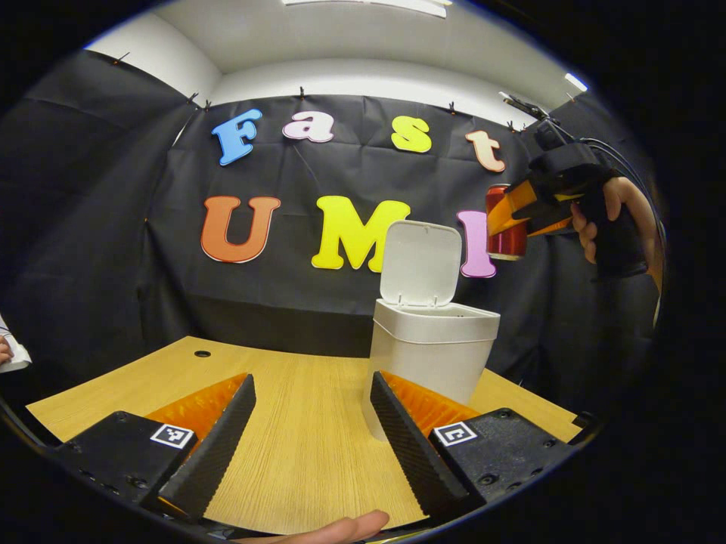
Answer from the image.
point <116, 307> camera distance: 48.2 centimetres
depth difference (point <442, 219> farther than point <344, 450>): 58.8 centimetres
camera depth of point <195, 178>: 70.0 centimetres
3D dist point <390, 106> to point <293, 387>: 132.6 centimetres
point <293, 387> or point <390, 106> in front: point <293, 387>
